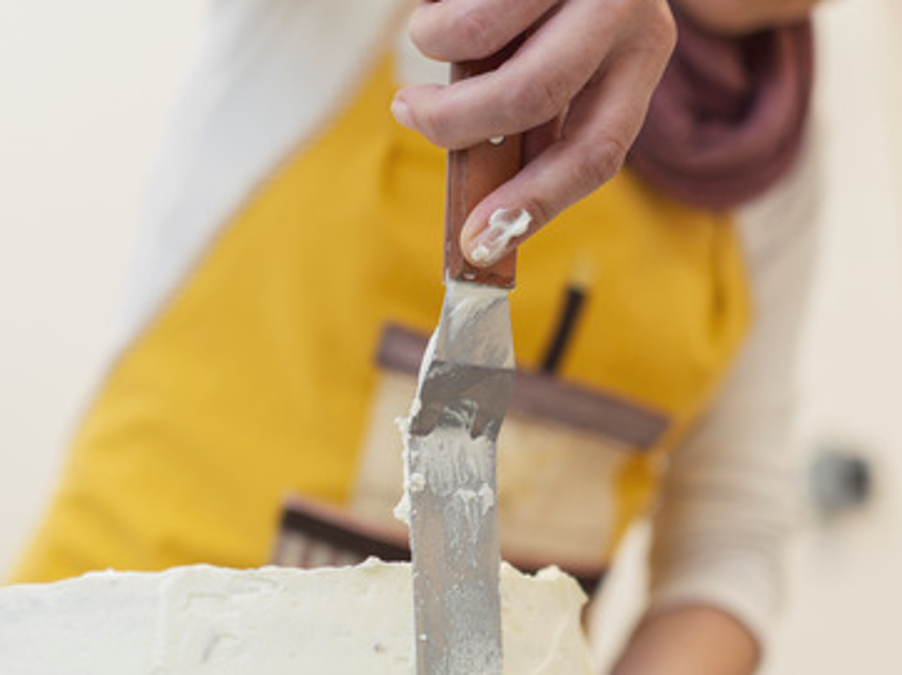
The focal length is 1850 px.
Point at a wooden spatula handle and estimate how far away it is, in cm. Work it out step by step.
Position in the image: (477, 185)
Edge pixels: (472, 280), (492, 56)
Size in the image = sqrt((492 - 472)**2 + (280 - 56)**2) = 225 px
Real size ~ 7.7 cm
Distance from the camera = focal length * real size / size in the image = 1850 * 7.7 / 225 = 63.3 cm
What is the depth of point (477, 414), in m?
0.65
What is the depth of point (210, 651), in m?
0.65
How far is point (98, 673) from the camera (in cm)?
64.7
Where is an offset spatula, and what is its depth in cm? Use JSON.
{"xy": [464, 484], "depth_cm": 64.6}
